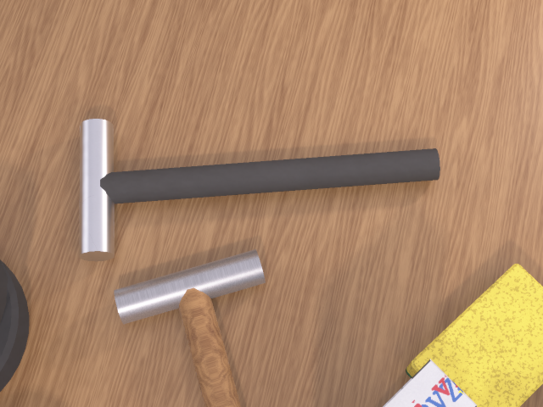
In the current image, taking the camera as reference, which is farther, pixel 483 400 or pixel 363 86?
pixel 363 86

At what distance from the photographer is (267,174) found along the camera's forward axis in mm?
661

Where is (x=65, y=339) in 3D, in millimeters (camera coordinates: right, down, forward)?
(-155, 103, 645)

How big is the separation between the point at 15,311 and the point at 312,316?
218 millimetres

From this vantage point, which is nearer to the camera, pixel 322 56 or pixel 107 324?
pixel 107 324

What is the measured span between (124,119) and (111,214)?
3.61 inches

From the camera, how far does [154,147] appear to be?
698 mm

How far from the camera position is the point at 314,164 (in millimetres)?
663

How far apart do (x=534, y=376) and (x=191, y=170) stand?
0.29 metres

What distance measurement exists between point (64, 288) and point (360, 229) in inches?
9.21

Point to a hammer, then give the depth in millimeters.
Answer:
(219, 181), 661 millimeters

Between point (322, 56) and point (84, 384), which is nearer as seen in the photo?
point (84, 384)

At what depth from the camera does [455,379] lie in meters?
0.59

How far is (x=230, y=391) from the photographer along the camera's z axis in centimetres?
60.7

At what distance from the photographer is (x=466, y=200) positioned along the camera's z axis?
67.7 centimetres

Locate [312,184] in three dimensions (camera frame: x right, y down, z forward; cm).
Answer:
(3.2, -1.5, 66.5)

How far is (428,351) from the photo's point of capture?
1.977 ft

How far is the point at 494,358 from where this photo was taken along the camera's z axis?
0.60 m
